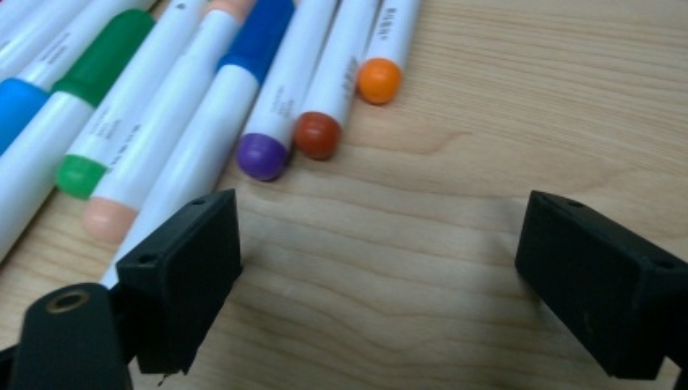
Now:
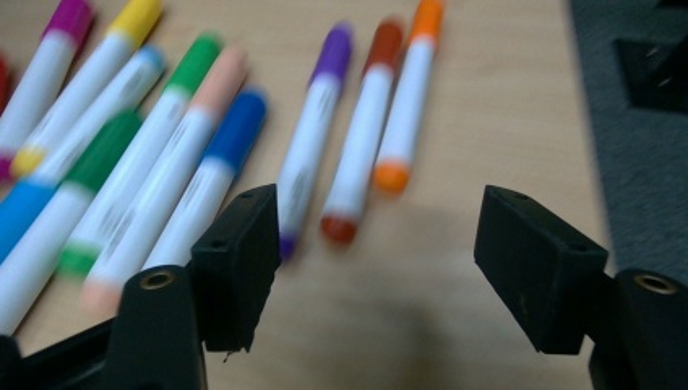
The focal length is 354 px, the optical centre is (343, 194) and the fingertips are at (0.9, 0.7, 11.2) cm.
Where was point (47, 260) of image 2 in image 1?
[44, 172]
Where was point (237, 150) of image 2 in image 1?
[260, 56]
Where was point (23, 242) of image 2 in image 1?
[12, 153]
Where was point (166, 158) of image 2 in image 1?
[181, 67]
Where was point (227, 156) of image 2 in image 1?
[248, 65]
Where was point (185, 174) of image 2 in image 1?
[202, 85]
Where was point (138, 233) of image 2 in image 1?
[149, 150]
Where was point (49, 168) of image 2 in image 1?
[43, 65]
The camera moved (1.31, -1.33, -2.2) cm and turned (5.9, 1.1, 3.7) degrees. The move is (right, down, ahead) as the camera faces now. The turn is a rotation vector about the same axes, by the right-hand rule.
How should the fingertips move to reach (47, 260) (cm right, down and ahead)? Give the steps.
Match in image 1: (44, 172)
Lens distortion: small
With the camera's turn undone = (44, 172) rotated by (-5.9, -1.1, -3.7) degrees = (32, 228)
Shift in y = 228 - 260 = -32 px
Pixels from centre = 228 - 194 = 34 px
Depth = (focal length * move down - pixels from centre * move ahead) / shift = (354 * (-1.33) - 34 * (-2.2)) / (-32) = (-470.82 - (-74.8)) / (-32) = -396.02 / (-32) = 12.4 cm
Right of the camera = (x - centre x) * depth / focal length = (47 - 343) * 12.4 / 354 = -10.4 cm
Down from the camera = (y - centre y) * depth / focal length = (260 - 194) * 12.4 / 354 = 2.3 cm
Offset = (right, down, depth) - fingertips = (-10.4, 2.3, 12.4) - (0.9, 0.7, 11.2) = (-11.3, 1.6, 1.2) cm
Is that point where the fingertips would close? no
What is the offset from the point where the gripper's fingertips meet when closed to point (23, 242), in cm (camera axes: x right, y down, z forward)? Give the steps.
Match in image 1: (12, 153)
Lens distortion: small
With the camera's turn undone = (12, 153) rotated by (-5.9, -1.1, -3.7) degrees = (-1, 211)
Shift in y = 211 - 242 = -31 px
Pixels from centre = 211 - 194 = 17 px
Depth = (focal length * move down - pixels from centre * move ahead) / shift = (354 * (-1.33) - 17 * (-2.2)) / (-31) = (-470.82 - (-37.4)) / (-31) = -433.42 / (-31) = 14.0 cm
Right of the camera = (x - centre x) * depth / focal length = (23 - 343) * 14.0 / 354 = -12.7 cm
Down from the camera = (y - centre y) * depth / focal length = (242 - 194) * 14.0 / 354 = 1.9 cm
Offset = (right, down, depth) - fingertips = (-12.7, 1.9, 14.0) - (0.9, 0.7, 11.2) = (-13.6, 1.2, 2.8) cm
Is that point where the fingertips would close? no
